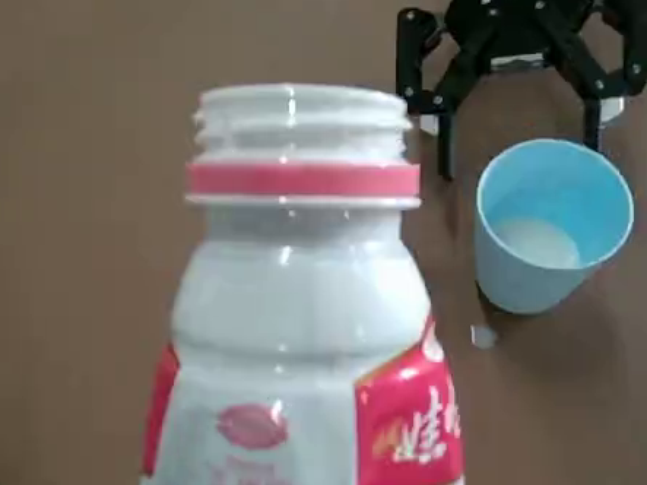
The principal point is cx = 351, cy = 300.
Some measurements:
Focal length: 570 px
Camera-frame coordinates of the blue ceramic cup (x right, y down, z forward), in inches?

(4.7, -2.1, 13.1)

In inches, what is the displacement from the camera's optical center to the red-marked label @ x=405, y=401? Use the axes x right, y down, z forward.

(0.3, 0.6, 3.4)

